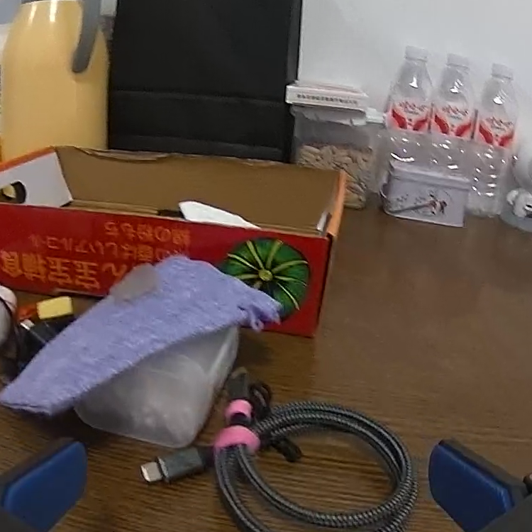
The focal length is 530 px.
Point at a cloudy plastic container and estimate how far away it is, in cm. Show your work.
Pixel: (157, 401)
Endpoints: (149, 357), (195, 438)
Size in the image = √((195 − 149)² + (438 − 357)²) = 93 px
Real size ≈ 4.4 cm
Depth = focal length × real size ÷ size in the image = 530 × 4.4 ÷ 93 = 25.1 cm
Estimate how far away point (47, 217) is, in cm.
33.8
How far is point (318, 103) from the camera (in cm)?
58.5
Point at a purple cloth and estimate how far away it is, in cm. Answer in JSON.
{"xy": [193, 298], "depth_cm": 27.7}
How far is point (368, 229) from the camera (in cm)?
58.2
